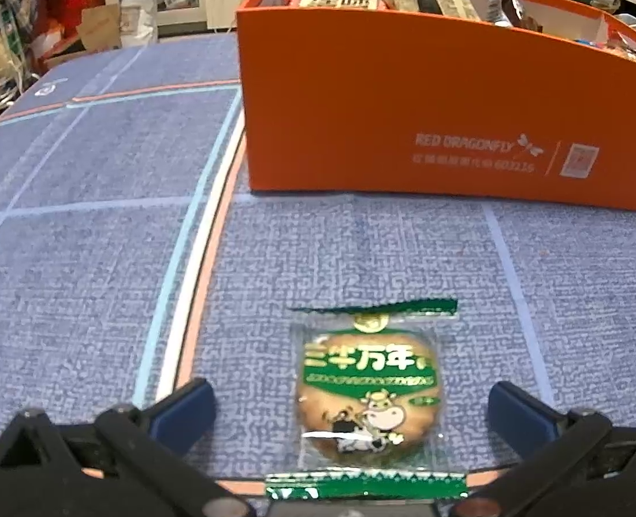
- How far back from the lens is the spot at pixel (345,205)? No need to be exact.
- approximately 23 cm
- farther from camera: the spot at pixel (231,96) or the spot at pixel (532,423)?
- the spot at pixel (231,96)
- Tell me which of the spot at pixel (302,210) and the spot at pixel (77,409) is more distant from the lens.
- the spot at pixel (302,210)
- From where the camera stands, is the spot at pixel (229,244) or the spot at pixel (148,115) closer?
- the spot at pixel (229,244)
- Straight-line distance, the spot at pixel (345,205) to the spot at pixel (77,409)? No need to be exact.
- approximately 17 cm
- how far is the spot at pixel (302,210) from the spot at pixel (229,244) in real life
No need to be exact.
- approximately 4 cm
